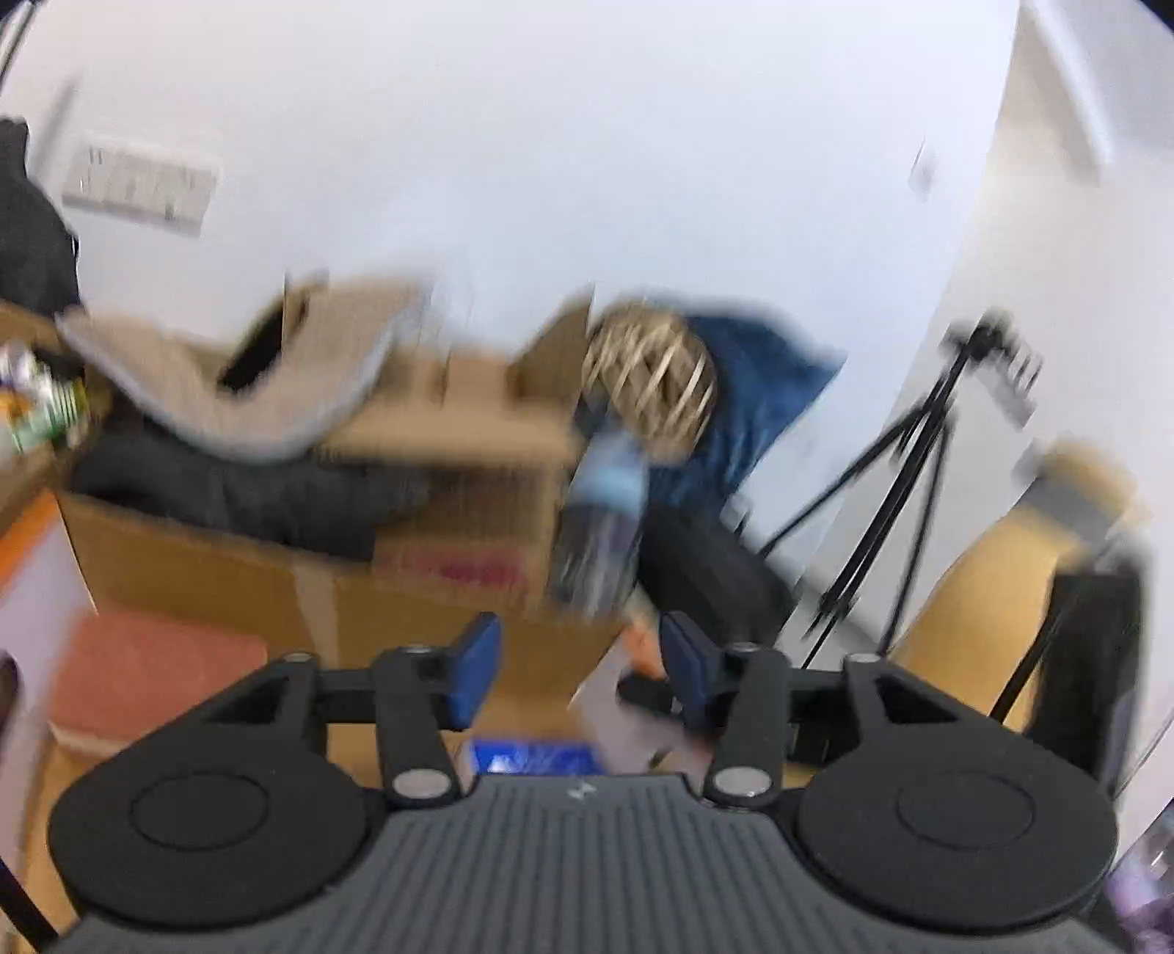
* **object width the wicker ball at pixel (654, 369):** 201 millimeters.
* **the tripod at pixel (923, 432) or the pink sponge block at pixel (132, 671) farther away:** The tripod.
